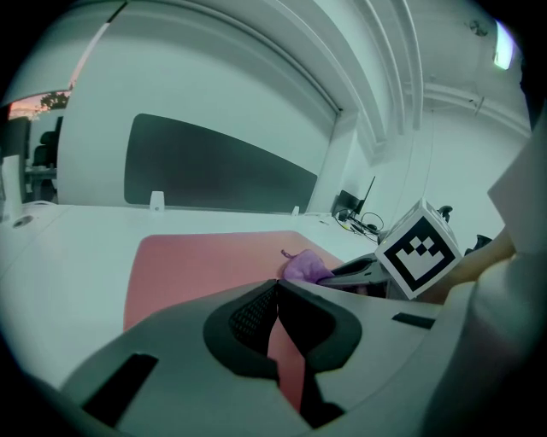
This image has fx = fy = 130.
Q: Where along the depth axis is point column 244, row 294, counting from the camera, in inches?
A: 3.1 in
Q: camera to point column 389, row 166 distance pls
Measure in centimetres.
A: 143.4 cm
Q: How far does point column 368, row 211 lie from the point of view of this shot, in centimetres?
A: 168.0 cm
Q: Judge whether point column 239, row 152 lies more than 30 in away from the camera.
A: no
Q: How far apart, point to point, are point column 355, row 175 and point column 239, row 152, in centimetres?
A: 140.2 cm
